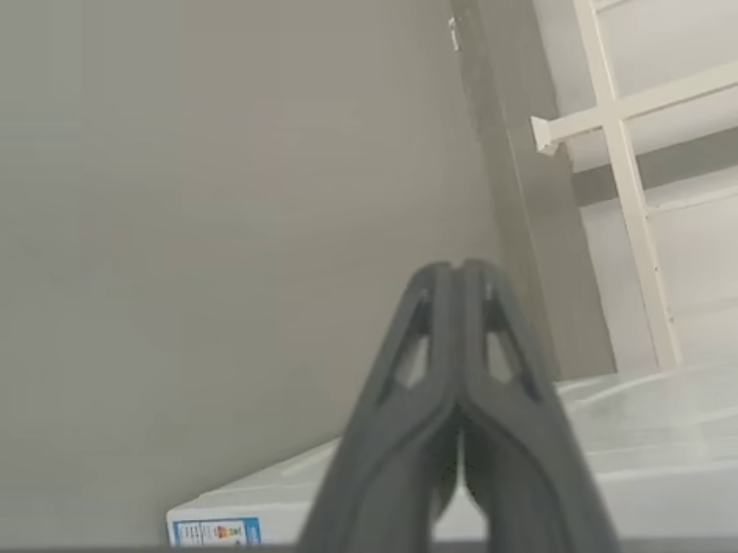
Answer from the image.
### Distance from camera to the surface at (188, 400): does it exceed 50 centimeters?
Yes.

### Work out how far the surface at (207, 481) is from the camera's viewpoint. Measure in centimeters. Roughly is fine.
It's about 76 centimeters away.

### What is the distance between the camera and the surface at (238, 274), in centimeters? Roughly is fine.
Close to 83 centimeters.

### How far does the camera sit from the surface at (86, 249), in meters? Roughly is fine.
Estimated at 0.71 meters.

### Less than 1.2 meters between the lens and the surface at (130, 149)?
Yes.

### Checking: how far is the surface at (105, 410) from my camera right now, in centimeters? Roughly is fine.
Estimated at 70 centimeters.

